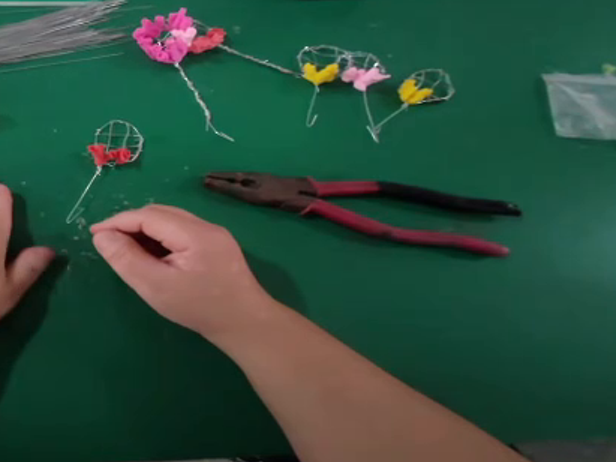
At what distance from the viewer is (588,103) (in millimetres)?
504

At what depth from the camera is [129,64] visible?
37.8 centimetres

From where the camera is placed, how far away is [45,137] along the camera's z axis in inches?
12.77

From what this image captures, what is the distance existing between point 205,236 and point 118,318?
99 millimetres

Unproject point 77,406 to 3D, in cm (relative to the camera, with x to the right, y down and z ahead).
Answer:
(-12.5, 13.9, 27.1)

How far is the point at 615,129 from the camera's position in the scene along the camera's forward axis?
498mm

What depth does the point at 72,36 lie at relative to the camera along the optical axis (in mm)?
369

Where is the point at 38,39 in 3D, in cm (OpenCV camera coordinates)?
(-21.8, -22.6, 35.3)

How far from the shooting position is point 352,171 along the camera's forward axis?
0.400m

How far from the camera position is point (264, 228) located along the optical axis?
36.6 centimetres

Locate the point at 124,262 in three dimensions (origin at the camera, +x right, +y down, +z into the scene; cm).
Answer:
(-9.3, 2.7, 25.9)

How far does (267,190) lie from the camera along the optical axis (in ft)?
1.201

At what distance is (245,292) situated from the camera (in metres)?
0.274
